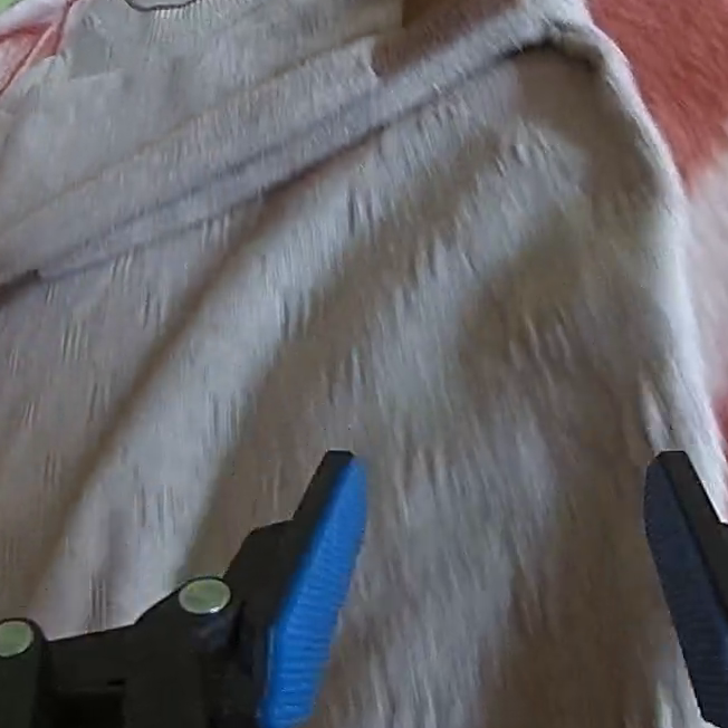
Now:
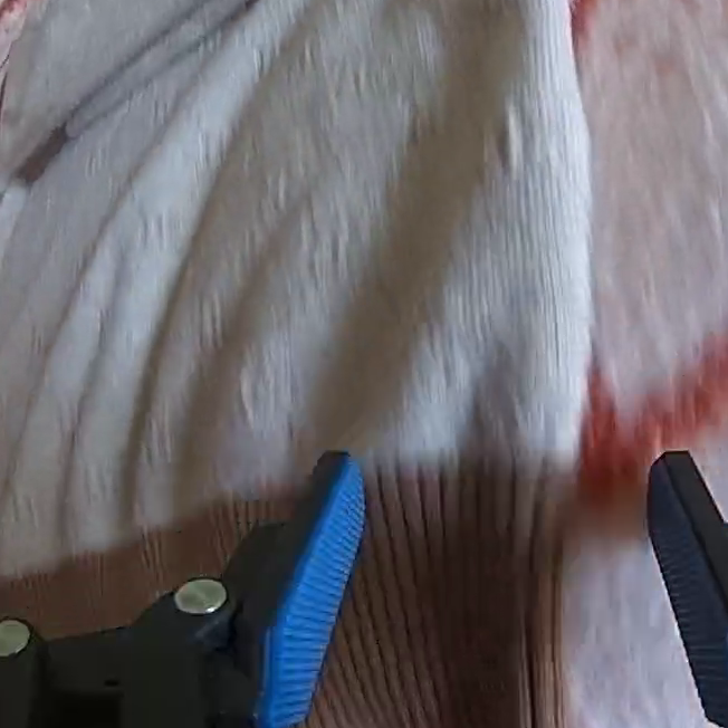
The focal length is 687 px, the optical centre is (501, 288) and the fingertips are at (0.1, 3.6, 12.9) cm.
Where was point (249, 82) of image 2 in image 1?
[269, 336]
